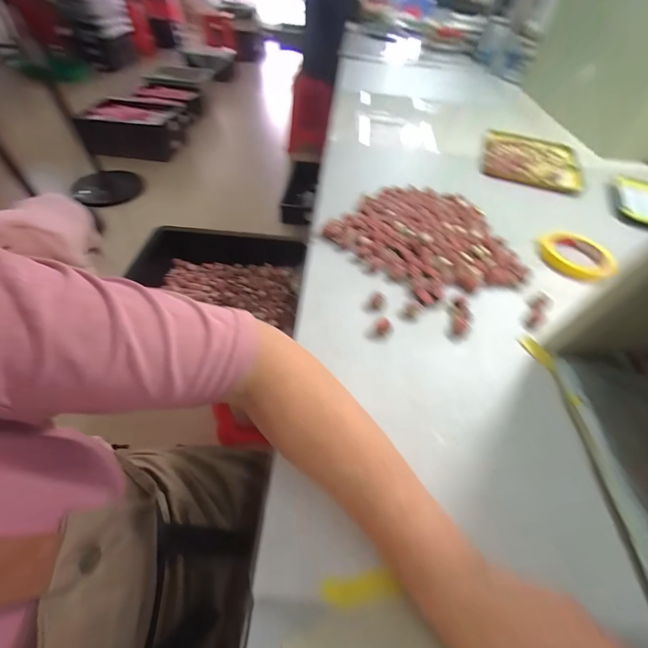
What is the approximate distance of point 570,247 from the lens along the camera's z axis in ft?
1.55

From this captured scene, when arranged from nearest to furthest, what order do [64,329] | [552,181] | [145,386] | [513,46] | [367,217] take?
[64,329], [145,386], [367,217], [552,181], [513,46]

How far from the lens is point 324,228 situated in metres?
0.45

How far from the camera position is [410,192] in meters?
0.54

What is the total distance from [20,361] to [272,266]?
0.68m

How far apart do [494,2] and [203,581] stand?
91.30 inches

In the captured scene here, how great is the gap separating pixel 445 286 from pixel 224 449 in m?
0.41

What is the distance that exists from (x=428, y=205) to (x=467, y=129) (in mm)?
1283

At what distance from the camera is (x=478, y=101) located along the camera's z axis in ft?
4.37

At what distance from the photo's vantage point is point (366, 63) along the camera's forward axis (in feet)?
3.82

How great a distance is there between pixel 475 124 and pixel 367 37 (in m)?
0.69

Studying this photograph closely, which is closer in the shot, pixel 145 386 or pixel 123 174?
pixel 145 386

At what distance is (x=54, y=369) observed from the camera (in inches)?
5.41

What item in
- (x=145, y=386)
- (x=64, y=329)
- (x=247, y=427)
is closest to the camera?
(x=64, y=329)

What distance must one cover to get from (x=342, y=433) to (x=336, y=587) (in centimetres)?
11.5

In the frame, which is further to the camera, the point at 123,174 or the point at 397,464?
the point at 123,174

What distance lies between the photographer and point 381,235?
17.72 inches

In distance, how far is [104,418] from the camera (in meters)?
0.35

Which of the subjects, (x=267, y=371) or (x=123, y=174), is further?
(x=123, y=174)

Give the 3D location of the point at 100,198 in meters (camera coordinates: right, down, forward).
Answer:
(-1.619, -0.911, 2.104)

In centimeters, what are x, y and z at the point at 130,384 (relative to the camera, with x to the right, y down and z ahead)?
(-10.6, 3.3, 15.8)

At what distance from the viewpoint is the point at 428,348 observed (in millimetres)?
347

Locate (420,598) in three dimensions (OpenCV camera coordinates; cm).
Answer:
(5.8, 16.5, 17.5)
